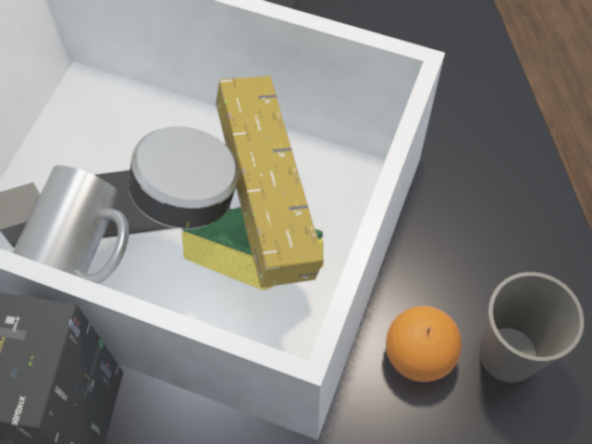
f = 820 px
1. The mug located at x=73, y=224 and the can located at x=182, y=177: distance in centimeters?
Roughly 14.0 cm.
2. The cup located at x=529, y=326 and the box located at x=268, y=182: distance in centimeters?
Roughly 27.3 cm.
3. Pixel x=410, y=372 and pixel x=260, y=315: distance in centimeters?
Roughly 14.9 cm.
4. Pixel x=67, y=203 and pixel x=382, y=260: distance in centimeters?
Roughly 29.3 cm.
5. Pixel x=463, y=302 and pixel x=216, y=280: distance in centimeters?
Roughly 23.1 cm.
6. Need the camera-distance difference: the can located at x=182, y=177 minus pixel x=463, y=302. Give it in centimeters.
Approximately -13.1 cm.
